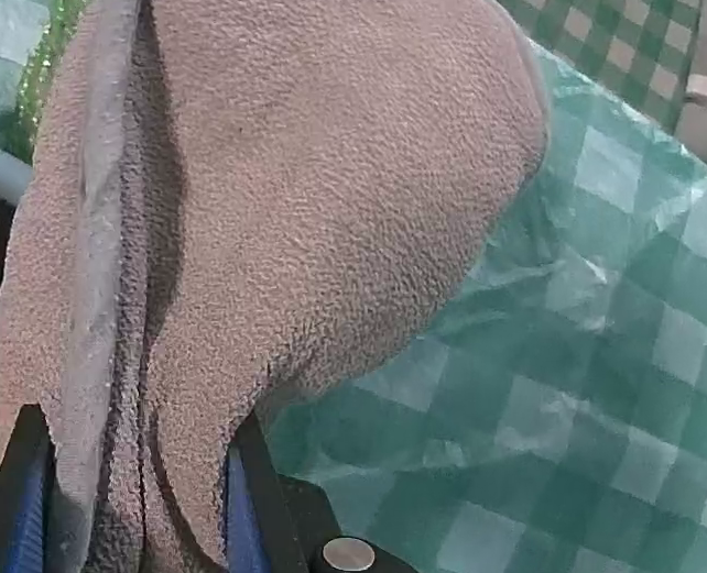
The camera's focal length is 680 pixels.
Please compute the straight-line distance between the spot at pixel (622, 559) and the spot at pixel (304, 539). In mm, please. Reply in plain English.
Best guess: 272 millimetres.
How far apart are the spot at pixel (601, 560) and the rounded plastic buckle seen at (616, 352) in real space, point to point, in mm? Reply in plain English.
I don't see the rounded plastic buckle anywhere in the frame.
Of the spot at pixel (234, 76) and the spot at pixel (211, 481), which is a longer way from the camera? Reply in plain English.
Looks like the spot at pixel (234, 76).
